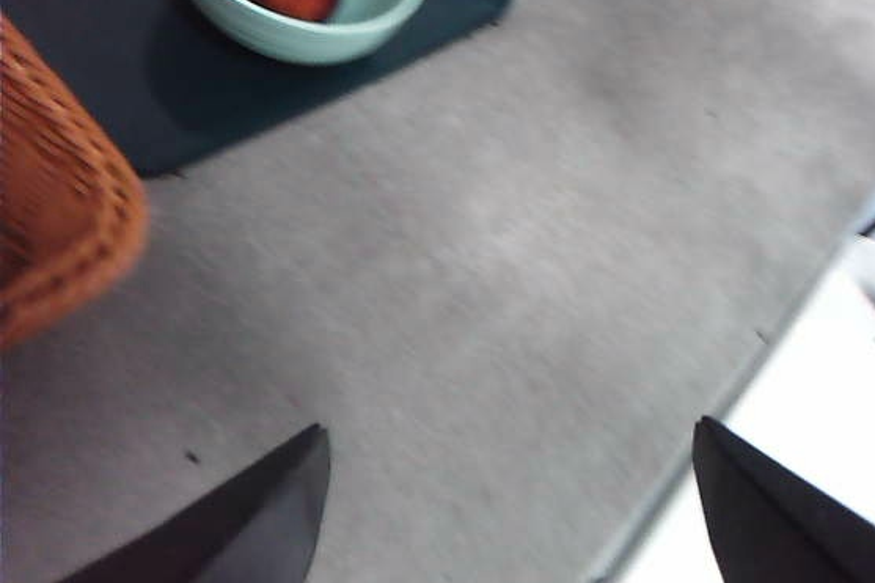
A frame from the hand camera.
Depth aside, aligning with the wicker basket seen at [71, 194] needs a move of 0.153m to the left and 0.009m up.
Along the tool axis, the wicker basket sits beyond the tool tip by 0.134m.
